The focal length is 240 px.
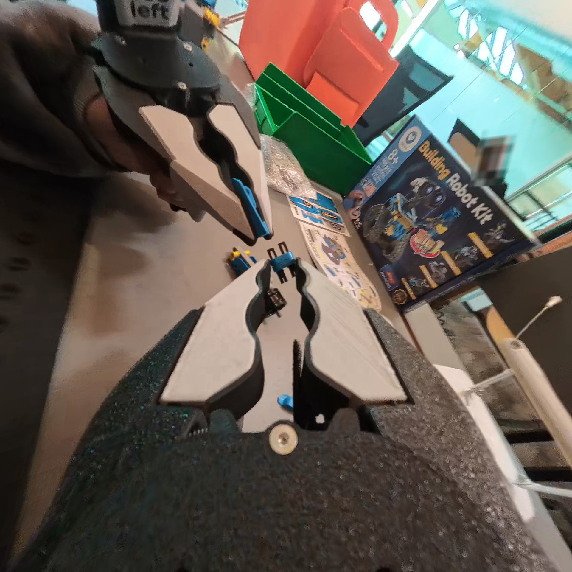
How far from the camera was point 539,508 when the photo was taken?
1.331 ft

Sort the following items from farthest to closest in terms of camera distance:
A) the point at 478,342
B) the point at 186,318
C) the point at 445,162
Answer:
the point at 478,342, the point at 445,162, the point at 186,318

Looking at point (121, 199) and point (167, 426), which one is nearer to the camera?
point (167, 426)

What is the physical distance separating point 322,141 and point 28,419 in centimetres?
56.2

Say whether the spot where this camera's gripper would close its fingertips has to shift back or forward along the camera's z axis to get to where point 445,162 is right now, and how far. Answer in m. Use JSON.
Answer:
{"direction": "forward", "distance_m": 0.268}

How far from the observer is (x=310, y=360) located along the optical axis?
73 mm

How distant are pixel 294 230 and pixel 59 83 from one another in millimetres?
308

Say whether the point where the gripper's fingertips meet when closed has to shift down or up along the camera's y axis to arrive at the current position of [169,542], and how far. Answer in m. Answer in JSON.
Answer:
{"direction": "down", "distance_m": 0.057}

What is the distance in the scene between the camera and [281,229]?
395mm

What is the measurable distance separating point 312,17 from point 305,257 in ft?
1.790

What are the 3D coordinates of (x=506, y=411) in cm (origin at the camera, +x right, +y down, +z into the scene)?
(207.1, 118.2, 225.9)

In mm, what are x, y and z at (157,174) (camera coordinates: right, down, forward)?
(-107, -93, 200)

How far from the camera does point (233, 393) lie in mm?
67

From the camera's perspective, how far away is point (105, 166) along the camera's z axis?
0.698 feet

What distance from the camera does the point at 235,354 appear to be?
0.248 feet

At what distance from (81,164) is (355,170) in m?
0.541

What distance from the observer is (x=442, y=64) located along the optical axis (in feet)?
13.041

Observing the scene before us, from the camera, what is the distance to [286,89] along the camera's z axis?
1.907 ft

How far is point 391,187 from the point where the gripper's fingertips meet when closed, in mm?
463

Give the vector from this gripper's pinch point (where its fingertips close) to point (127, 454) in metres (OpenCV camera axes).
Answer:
(-0.034, 0.052, -0.100)

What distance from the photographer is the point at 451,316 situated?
282.9 cm

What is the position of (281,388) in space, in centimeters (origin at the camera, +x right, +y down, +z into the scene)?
(-0.5, 10.3, 24.1)

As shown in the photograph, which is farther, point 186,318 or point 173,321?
point 173,321

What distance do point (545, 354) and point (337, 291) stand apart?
398 millimetres

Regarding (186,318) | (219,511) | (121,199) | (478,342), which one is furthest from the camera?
(478,342)

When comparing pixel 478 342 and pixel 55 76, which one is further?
pixel 478 342

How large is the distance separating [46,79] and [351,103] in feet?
2.387
